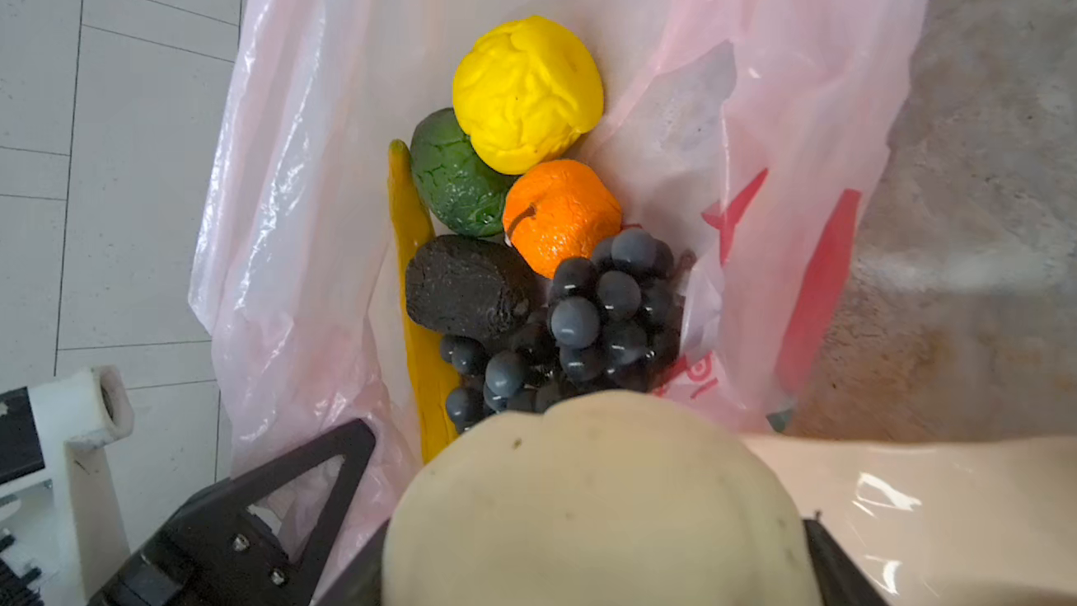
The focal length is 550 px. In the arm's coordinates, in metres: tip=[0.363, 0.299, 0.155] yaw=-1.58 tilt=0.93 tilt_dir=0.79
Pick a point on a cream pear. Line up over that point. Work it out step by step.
Cream pear: at (594, 499)
Where the gripper would land: (873, 426)
Gap right in the image ≈ 0.015 m (measured parallel to the ground, though from here the point appears left of the landing spot)
Gap up in the image ≈ 0.014 m (measured parallel to the ground, though from here the point appears below the landing spot)
Image right, in the arm's axes = (cos(yaw), sin(yaw)) = (cos(-1.58), sin(-1.58)) = (-0.009, -1.000)
Image up, in the arm's axes = (-sin(yaw), cos(yaw)) = (1.000, -0.009)
Move = gap right × image right + gap up × image up = 0.015 × (-0.009, -1.000) + 0.014 × (1.000, -0.009) = (0.014, -0.015) m
New position = tip + move = (0.363, 0.299) + (0.014, -0.015) = (0.377, 0.284) m
Length of the move = √(0.014² + (-0.015)²) = 0.021 m
Lined up before moving (within 0.02 m)? 0.021 ≥ 0.02, so no
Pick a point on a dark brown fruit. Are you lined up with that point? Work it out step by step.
Dark brown fruit: at (470, 288)
Where the gripper would land: (873, 426)
Gap right in the image ≈ -0.178 m
Gap up in the image ≈ 0.048 m
Image right, in the arm's axes = (cos(yaw), sin(yaw)) = (cos(-1.58), sin(-1.58)) = (-0.009, -1.000)
Image up, in the arm's axes = (-sin(yaw), cos(yaw)) = (1.000, -0.009)
Move = gap right × image right + gap up × image up = -0.178 × (-0.009, -1.000) + 0.048 × (1.000, -0.009) = (0.050, 0.178) m
New position = tip + move = (0.363, 0.299) + (0.050, 0.178) = (0.413, 0.477) m
Length of the move = √(0.050² + 0.178²) = 0.185 m
Lined up (within 0.02 m)? 0.185 ≥ 0.02, so no
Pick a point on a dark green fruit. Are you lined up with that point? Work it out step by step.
Dark green fruit: at (454, 173)
Where the gripper would land: (873, 426)
Gap right in the image ≈ -0.182 m
Gap up in the image ≈ 0.104 m
Image right, in the arm's axes = (cos(yaw), sin(yaw)) = (cos(-1.58), sin(-1.58)) = (-0.009, -1.000)
Image up, in the arm's axes = (-sin(yaw), cos(yaw)) = (1.000, -0.009)
Move = gap right × image right + gap up × image up = -0.182 × (-0.009, -1.000) + 0.104 × (1.000, -0.009) = (0.106, 0.181) m
New position = tip + move = (0.363, 0.299) + (0.106, 0.181) = (0.469, 0.480) m
Length of the move = √(0.106² + 0.181²) = 0.210 m
Lined up (within 0.02 m)? 0.210 ≥ 0.02, so no
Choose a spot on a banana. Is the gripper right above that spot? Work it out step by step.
Banana: at (408, 241)
Where the gripper would land: (873, 426)
Gap right in the image ≈ -0.235 m
Gap up in the image ≈ 0.076 m
Image right, in the arm's axes = (cos(yaw), sin(yaw)) = (cos(-1.58), sin(-1.58)) = (-0.009, -1.000)
Image up, in the arm's axes = (-sin(yaw), cos(yaw)) = (1.000, -0.009)
Move = gap right × image right + gap up × image up = -0.235 × (-0.009, -1.000) + 0.076 × (1.000, -0.009) = (0.078, 0.234) m
New position = tip + move = (0.363, 0.299) + (0.078, 0.234) = (0.441, 0.533) m
Length of the move = √(0.078² + 0.234²) = 0.247 m
Lined up (within 0.02 m)? 0.247 ≥ 0.02, so no
